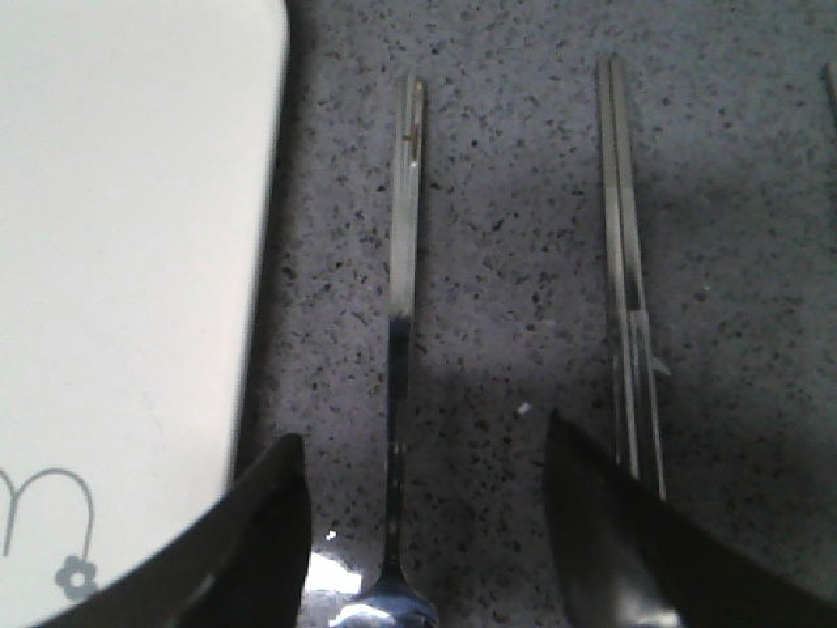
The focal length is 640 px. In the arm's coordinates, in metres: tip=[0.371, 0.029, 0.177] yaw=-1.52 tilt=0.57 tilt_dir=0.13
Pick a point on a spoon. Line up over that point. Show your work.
Spoon: pixel (394, 605)
Where the gripper would land: (441, 462)
Error right in the picture ≈ -0.012 m
Error up in the picture ≈ -0.031 m
Picture right, in the arm's axes = (cos(yaw), sin(yaw)) = (cos(-1.52), sin(-1.52)) = (0.051, -0.999)
Picture up, in the arm's axes = (-sin(yaw), cos(yaw)) = (0.999, 0.051)
Move = error right × picture right + error up × picture up = -0.012 × (0.051, -0.999) + (-0.031) × (0.999, 0.051) = (-0.032, 0.010) m
New position = tip + move = (0.371, 0.029) + (-0.032, 0.010) = (0.339, 0.039) m
Distance to move = √((-0.032)² + 0.010²) = 0.034 m
Lined up before the move (within 0.02 m)? 0.034 ≥ 0.02, so no
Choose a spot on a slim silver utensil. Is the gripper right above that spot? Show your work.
Slim silver utensil: pixel (634, 386)
Where the gripper would land: (441, 462)
Error right in the picture ≈ 0.052 m
Error up in the picture ≈ 0.019 m
Picture right, in the arm's axes = (cos(yaw), sin(yaw)) = (cos(-1.52), sin(-1.52)) = (0.051, -0.999)
Picture up, in the arm's axes = (-sin(yaw), cos(yaw)) = (0.999, 0.051)
Move = error right × picture right + error up × picture up = 0.052 × (0.051, -0.999) + 0.019 × (0.999, 0.051) = (0.022, -0.051) m
New position = tip + move = (0.371, 0.029) + (0.022, -0.051) = (0.393, -0.022) m
Distance to move = √(0.022² + (-0.051)²) = 0.056 m
Lined up (within 0.02 m)? 0.056 ≥ 0.02, so no
